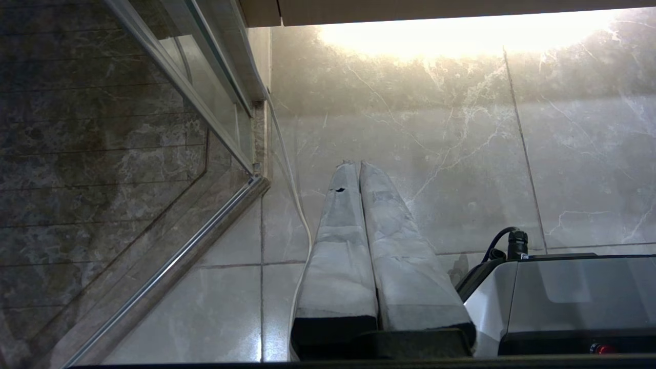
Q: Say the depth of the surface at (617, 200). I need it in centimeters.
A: 70.2cm
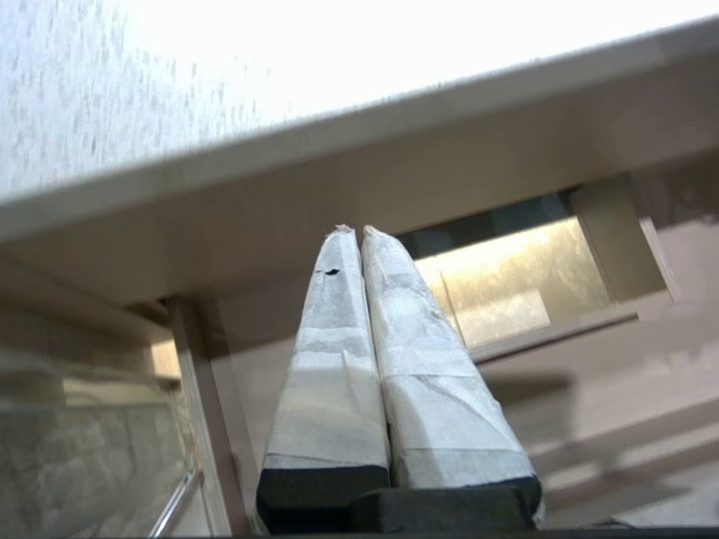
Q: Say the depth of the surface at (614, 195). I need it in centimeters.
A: 79.6cm
